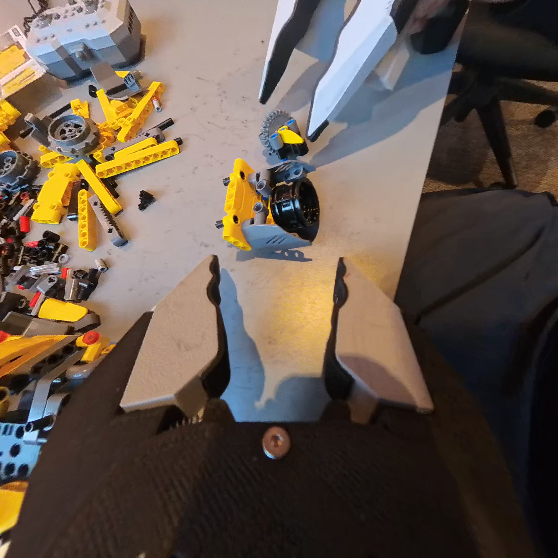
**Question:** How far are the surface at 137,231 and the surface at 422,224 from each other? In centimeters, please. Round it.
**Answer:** 28 centimeters.

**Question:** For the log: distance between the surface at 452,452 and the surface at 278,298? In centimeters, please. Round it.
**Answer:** 11 centimeters.

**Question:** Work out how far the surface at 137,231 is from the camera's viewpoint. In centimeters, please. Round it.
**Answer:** 19 centimeters.

